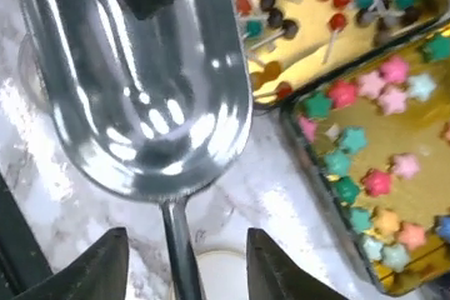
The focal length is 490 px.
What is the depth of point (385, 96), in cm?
39.9
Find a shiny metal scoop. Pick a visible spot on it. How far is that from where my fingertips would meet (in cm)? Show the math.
Where the fingertips would meet: at (186, 240), depth ≈ 14.9 cm
Shiny metal scoop: at (149, 96), depth ≈ 14.6 cm
Ahead = object depth - fingertip depth = 14.6 - 14.9 = -0.3 cm
Right of the fingertips ≈ -1.1 cm
Down from the fingertips ≈ -4.3 cm
Distance = sqrt(ahead^2 + right^2 + down^2) = sqrt((-0.3)^2 + (-1.1)^2 + (-4.3)^2) = 4.4 cm
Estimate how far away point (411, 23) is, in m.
0.41
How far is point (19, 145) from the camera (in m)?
0.41
